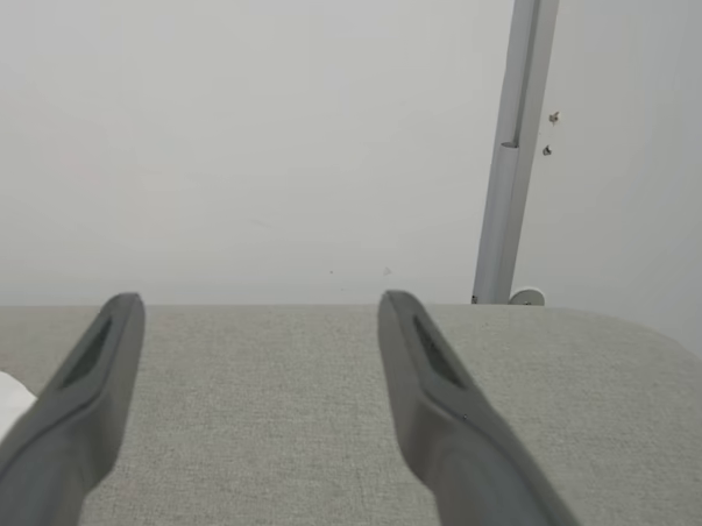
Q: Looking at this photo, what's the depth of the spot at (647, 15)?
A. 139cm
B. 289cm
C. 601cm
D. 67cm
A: D. 67cm
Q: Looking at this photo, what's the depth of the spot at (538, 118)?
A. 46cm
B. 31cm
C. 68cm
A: C. 68cm
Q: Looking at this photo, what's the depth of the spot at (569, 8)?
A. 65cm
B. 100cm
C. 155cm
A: A. 65cm
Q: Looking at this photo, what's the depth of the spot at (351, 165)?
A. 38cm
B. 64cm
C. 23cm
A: B. 64cm
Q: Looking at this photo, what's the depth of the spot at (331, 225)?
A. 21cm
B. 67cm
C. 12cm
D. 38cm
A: B. 67cm
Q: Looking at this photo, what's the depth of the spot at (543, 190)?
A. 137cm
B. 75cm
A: B. 75cm
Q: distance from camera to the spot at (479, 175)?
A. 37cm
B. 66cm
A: B. 66cm
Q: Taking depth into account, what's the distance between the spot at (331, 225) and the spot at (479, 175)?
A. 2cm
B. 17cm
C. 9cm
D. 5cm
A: B. 17cm
